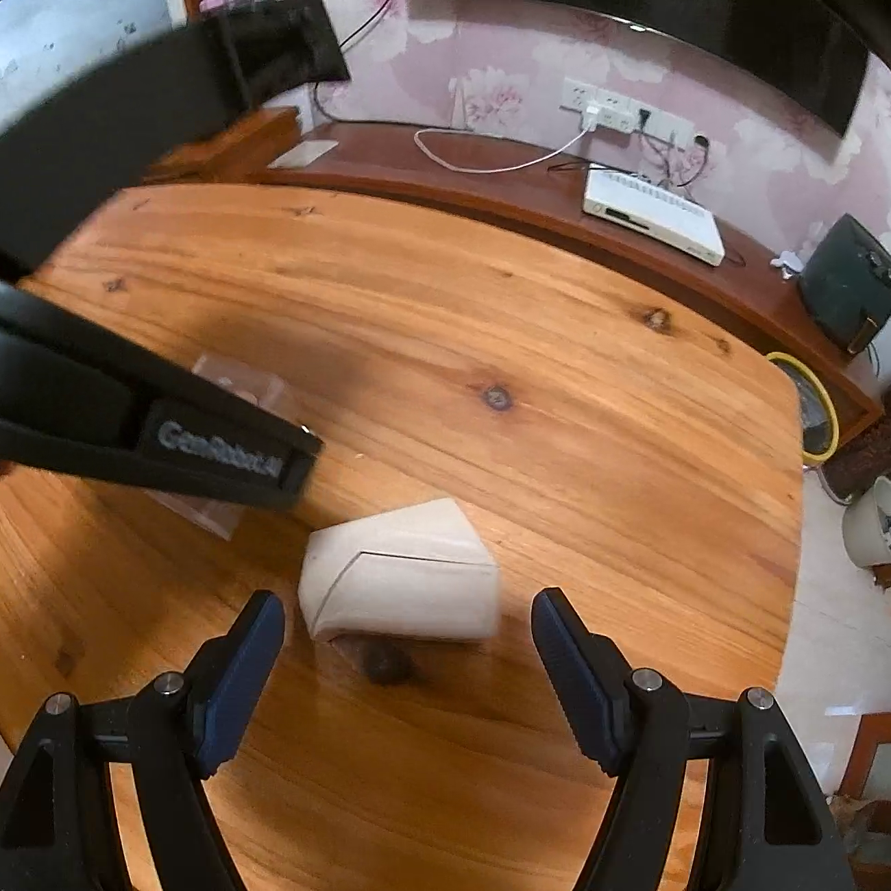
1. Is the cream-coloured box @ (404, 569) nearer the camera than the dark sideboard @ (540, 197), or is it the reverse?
The cream-coloured box is nearer.
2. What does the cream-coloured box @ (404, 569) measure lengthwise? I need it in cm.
That's around 5.8 centimetres.
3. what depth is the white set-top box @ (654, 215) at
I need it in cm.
Roughly 62.2 centimetres.
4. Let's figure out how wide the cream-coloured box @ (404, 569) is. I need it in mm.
Looks like 39 millimetres.
